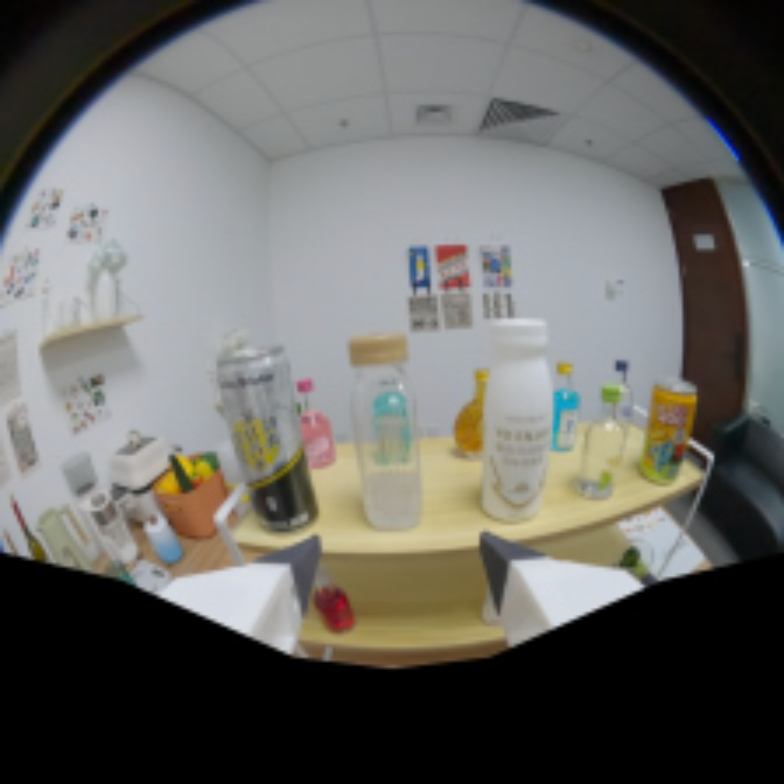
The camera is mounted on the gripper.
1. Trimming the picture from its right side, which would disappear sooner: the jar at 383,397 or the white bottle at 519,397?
the white bottle
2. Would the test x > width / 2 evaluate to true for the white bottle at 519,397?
yes
